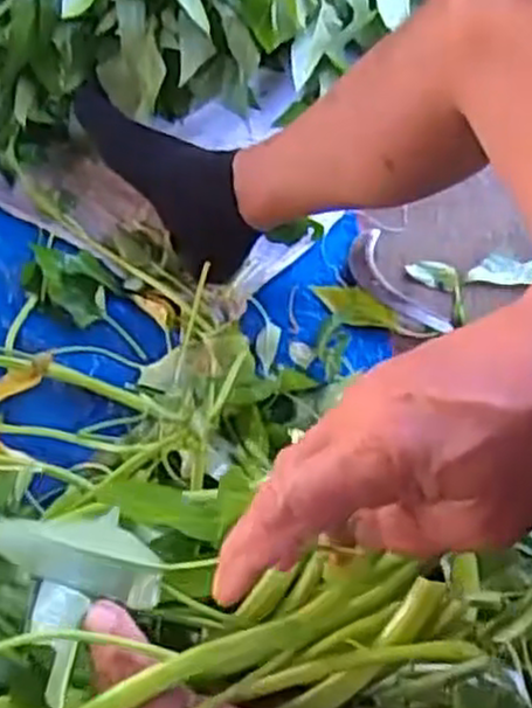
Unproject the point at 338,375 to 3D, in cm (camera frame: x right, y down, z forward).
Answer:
(6.7, 1.7, 81.5)

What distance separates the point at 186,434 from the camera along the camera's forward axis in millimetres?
726

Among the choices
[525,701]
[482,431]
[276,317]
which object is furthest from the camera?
[276,317]

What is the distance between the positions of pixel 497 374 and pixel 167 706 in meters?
0.190

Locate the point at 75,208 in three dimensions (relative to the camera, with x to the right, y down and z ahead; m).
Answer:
(-0.213, -0.164, 0.949)

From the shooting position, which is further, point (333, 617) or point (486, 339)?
point (333, 617)

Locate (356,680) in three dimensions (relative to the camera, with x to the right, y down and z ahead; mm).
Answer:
(38, 136, 385)

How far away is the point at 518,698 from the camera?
2.117ft

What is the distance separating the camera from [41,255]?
34.52 inches

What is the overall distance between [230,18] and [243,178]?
0.749 ft

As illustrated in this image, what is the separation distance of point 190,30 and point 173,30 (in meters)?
0.019

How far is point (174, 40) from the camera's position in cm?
92.1

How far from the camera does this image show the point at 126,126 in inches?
34.11

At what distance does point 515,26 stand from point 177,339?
17.83 inches

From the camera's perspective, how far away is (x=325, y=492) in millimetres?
333

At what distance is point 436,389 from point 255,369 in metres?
0.490

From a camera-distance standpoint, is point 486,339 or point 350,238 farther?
point 350,238

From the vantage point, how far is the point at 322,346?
825 millimetres

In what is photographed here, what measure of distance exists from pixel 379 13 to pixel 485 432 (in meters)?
0.792

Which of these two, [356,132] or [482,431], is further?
[356,132]

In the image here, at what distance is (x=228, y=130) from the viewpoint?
3.266 ft

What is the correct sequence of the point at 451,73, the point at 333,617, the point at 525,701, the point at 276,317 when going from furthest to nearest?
the point at 276,317 → the point at 525,701 → the point at 451,73 → the point at 333,617

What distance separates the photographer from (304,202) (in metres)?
0.756
